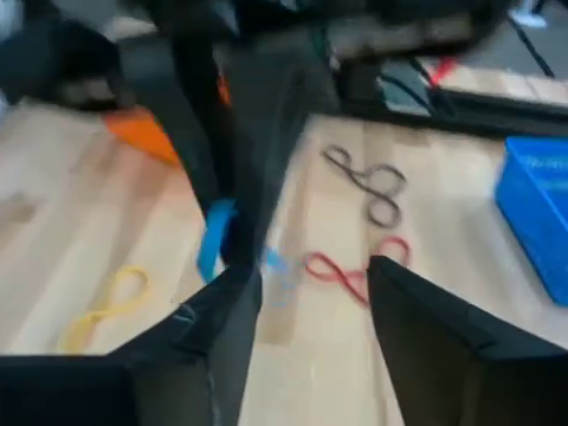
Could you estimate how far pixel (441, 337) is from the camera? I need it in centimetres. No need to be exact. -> 7
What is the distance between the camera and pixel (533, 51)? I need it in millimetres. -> 2766
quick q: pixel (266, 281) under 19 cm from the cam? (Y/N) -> N
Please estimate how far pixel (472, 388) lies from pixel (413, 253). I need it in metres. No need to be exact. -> 0.27
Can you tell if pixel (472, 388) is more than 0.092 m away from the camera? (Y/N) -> N
